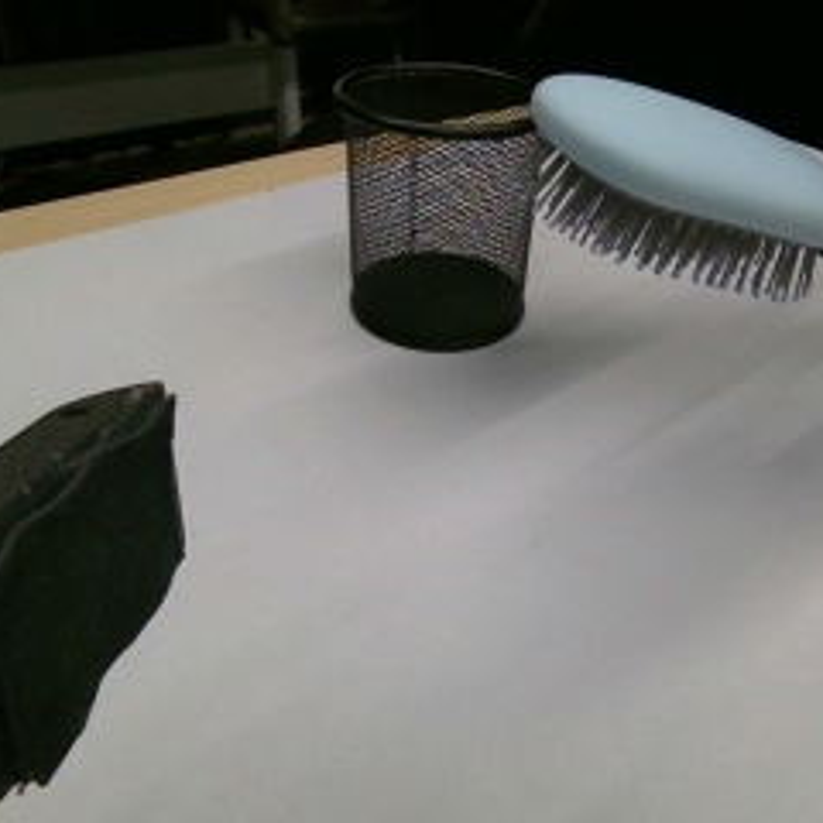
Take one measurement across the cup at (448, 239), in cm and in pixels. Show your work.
Actual size: about 12.7 cm
Edges: (434, 64), (457, 347)
Apparent size = sqrt((457 - 434)^2 + (347 - 64)^2) = 284 px
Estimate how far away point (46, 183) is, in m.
1.844
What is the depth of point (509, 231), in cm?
30.8
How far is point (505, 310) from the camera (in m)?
0.335
